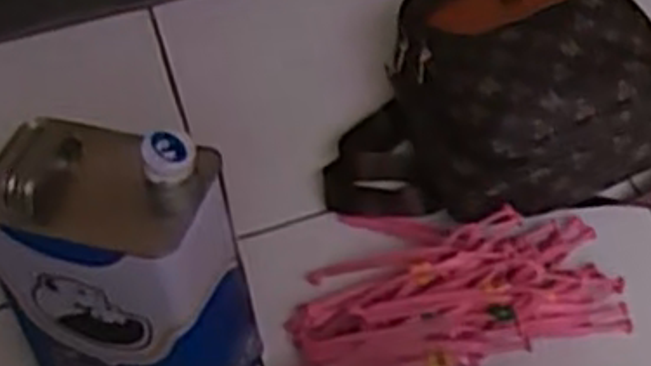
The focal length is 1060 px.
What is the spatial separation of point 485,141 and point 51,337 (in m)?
0.39

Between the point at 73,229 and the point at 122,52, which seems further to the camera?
the point at 122,52

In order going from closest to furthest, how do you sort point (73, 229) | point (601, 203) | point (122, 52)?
point (73, 229), point (601, 203), point (122, 52)

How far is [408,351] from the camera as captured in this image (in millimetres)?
860

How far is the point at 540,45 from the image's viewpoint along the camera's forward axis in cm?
92.0

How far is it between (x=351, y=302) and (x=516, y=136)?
20.1cm

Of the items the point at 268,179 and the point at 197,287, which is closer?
the point at 197,287

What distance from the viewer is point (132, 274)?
2.382ft

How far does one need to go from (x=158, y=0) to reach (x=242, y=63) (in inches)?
5.12

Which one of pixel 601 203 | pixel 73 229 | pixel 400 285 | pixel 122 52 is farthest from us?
pixel 122 52

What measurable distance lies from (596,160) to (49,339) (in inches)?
18.87

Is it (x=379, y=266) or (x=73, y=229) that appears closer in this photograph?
(x=73, y=229)

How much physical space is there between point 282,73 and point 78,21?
0.24m

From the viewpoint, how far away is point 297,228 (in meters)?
1.02

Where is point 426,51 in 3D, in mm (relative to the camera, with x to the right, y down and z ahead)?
(95, -124, 985)

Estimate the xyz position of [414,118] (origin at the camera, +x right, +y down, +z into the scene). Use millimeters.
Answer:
(86, -62, 1017)

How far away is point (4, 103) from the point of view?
119.4 cm

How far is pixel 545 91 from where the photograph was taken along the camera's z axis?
90.8cm

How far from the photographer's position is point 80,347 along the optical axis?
2.703 ft

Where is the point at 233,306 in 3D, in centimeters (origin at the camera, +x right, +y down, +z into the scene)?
(-7.4, 9.9, 87.4)

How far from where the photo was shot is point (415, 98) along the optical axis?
1.02m

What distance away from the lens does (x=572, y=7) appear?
945 mm

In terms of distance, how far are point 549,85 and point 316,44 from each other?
0.32 meters
